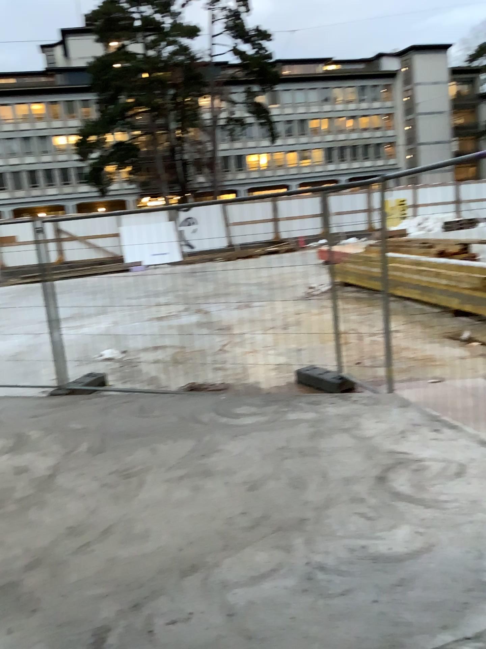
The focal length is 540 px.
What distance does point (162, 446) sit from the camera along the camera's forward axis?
3809 mm

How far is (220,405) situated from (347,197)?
204 cm

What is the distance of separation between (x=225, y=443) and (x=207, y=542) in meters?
1.24

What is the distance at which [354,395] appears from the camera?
174 inches

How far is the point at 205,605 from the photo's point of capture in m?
2.05

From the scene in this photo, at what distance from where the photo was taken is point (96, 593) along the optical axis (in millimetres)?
2203

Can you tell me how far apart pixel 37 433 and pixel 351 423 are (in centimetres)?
254

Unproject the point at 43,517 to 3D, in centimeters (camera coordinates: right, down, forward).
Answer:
(-110, 111, 298)

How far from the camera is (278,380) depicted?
4.82m

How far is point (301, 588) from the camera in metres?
2.08

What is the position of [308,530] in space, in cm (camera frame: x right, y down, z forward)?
(31, 98, 248)

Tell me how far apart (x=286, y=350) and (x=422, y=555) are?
2.79m

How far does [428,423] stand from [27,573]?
2525 millimetres

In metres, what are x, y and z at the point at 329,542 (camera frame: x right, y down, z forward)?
(0.38, 0.99, 2.36)

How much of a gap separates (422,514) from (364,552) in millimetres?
411

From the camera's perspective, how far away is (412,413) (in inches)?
150

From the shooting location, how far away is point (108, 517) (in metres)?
2.87

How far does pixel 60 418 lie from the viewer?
4750 mm
